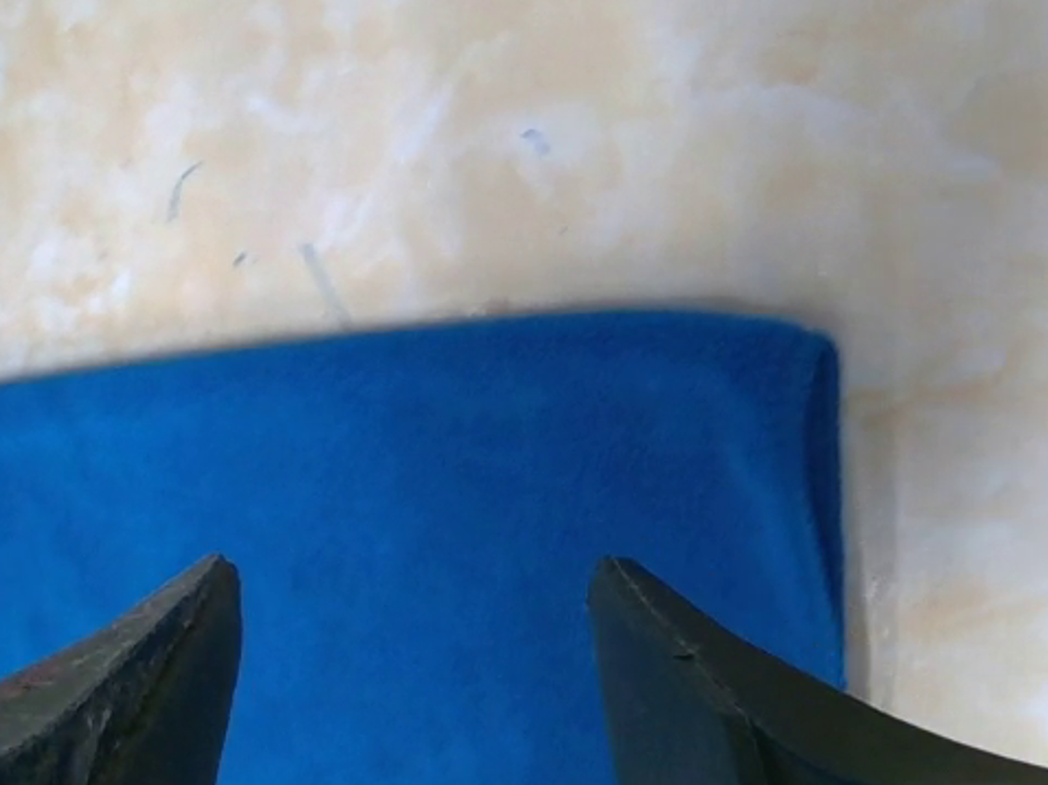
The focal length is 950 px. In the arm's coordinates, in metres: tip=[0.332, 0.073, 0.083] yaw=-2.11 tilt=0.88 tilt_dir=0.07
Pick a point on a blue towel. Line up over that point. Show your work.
Blue towel: at (286, 503)
Spot straight below the gripper: (597, 493)
Offset right in the picture ≈ -0.089 m
Offset up in the picture ≈ -0.015 m
Picture right, in the arm's axes = (cos(yaw), sin(yaw)) = (cos(-2.11), sin(-2.11)) = (-0.513, -0.858)
Picture up, in the arm's axes = (-sin(yaw), cos(yaw)) = (0.858, -0.513)
Move = offset right * picture right + offset up * picture up = -0.089 * (-0.513, -0.858) + (-0.015) * (0.858, -0.513) = (0.033, 0.084) m
Target = tip + move = (0.332, 0.073) + (0.033, 0.084) = (0.365, 0.157) m
Distance to move = sqrt(0.033^2 + 0.084^2) = 0.090 m
Lined up to begin with (within 0.02 m)? 0.090 >= 0.02, so no
